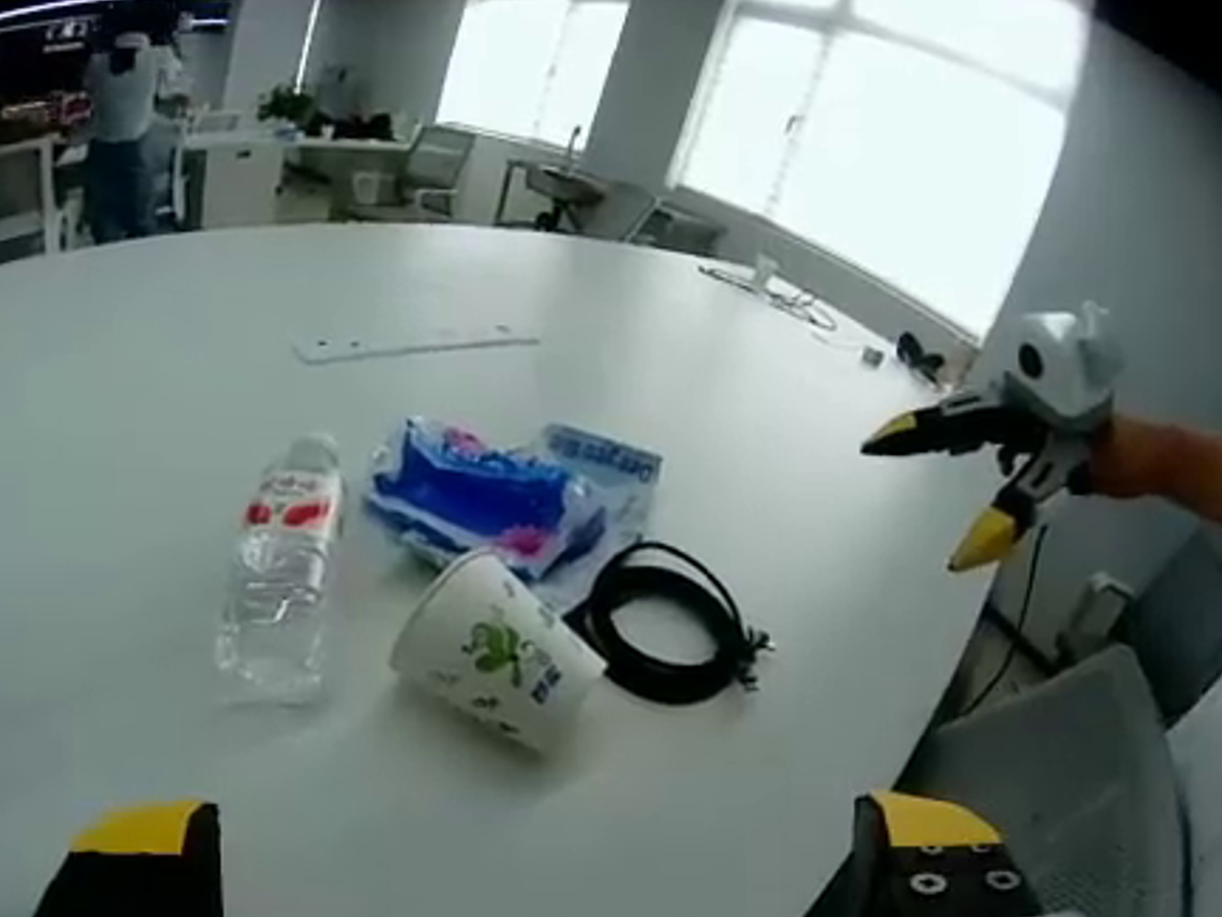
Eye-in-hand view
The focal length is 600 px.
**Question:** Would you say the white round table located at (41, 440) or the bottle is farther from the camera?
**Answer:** the white round table

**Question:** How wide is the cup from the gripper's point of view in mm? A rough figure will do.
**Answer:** roughly 82 mm

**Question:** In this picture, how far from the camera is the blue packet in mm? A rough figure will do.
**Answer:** roughly 365 mm

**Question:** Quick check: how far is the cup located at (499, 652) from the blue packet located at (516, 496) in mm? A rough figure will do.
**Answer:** roughly 139 mm

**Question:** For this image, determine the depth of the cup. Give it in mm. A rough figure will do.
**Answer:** roughly 248 mm

